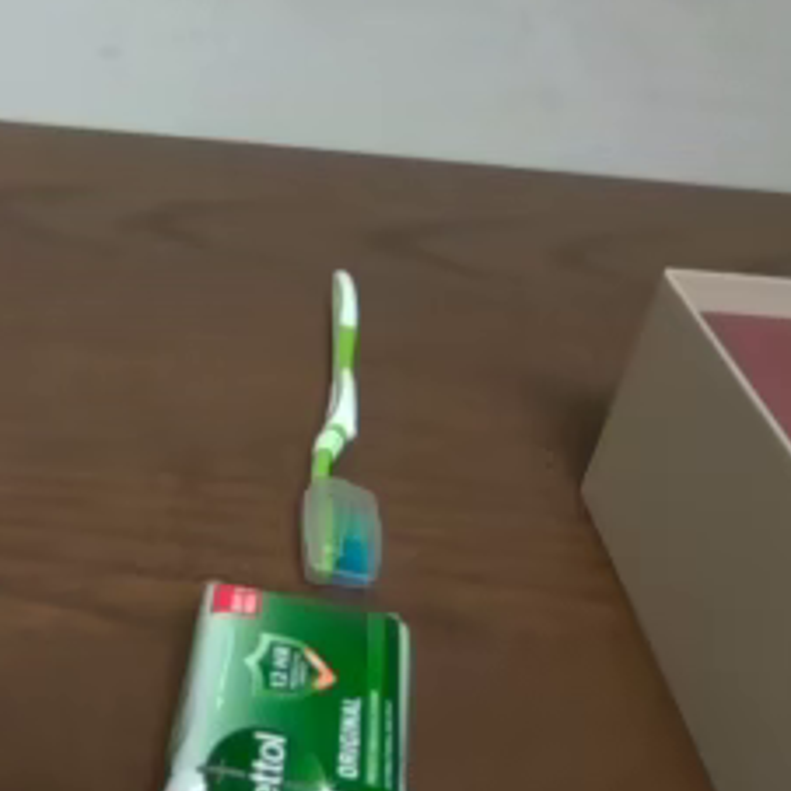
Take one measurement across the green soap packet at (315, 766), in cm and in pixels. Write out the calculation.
Physical size ≈ 5.4 cm
Edges: (169, 766), (404, 766)
Apparent size = 404 - 169 = 235 px
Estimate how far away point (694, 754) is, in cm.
31.0
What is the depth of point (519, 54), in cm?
61.3
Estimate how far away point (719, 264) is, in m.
0.58
